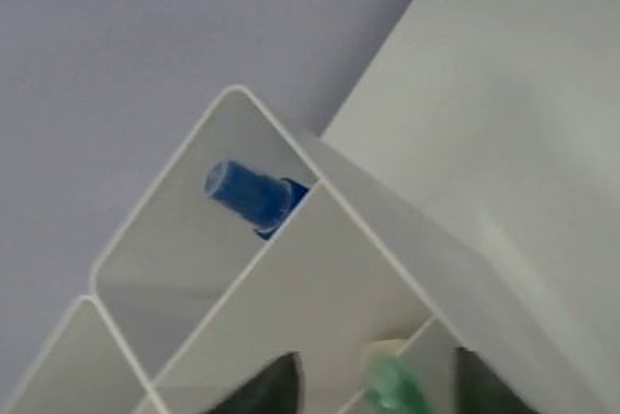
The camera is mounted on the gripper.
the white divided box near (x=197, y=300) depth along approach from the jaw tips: 7 cm
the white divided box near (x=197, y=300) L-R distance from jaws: Left: 7 cm
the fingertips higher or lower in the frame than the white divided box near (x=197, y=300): Lower
